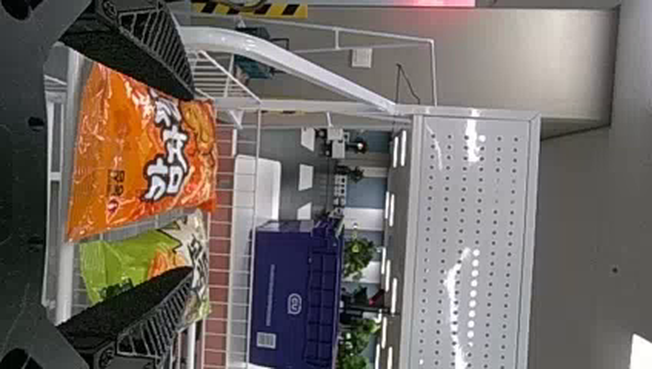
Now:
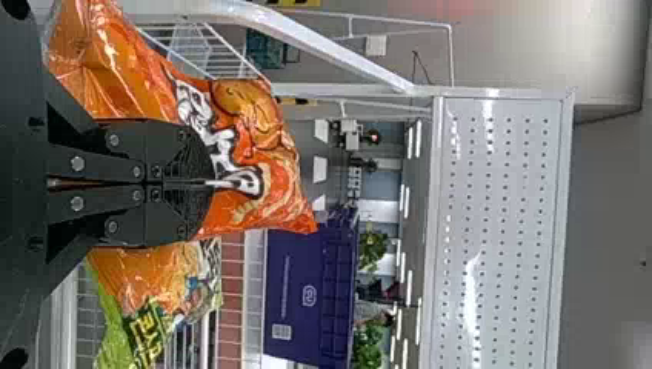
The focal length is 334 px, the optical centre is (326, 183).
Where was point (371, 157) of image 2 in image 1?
[357, 165]
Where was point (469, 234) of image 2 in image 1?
[446, 245]
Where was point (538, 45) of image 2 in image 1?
[516, 61]
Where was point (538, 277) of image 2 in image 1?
[510, 285]
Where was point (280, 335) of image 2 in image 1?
[265, 343]
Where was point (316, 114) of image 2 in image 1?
[302, 123]
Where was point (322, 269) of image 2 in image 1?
[307, 278]
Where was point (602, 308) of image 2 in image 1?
[577, 314]
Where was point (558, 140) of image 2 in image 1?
[527, 157]
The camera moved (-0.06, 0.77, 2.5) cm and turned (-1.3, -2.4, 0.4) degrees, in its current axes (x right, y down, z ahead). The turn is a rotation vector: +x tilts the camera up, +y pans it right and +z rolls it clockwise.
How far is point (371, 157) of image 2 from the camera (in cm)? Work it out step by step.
Same point in image 1: (357, 165)
Lens distortion: small
With the camera's turn undone = (357, 165) rotated by (1.3, 2.4, -0.4) degrees = (371, 157)
Parallax in x = 371 − 371 = 0 px, too small to triangulate
Depth by eye ≈ 887.1 cm
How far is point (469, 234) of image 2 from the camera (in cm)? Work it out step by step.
Same point in image 1: (446, 245)
Lens distortion: small
With the camera's turn undone = (446, 245) rotated by (1.3, 2.4, -0.4) degrees = (462, 237)
Parallax in x = 462 − 469 = -7 px, too small to triangulate
Depth by eye ≈ 49.0 cm
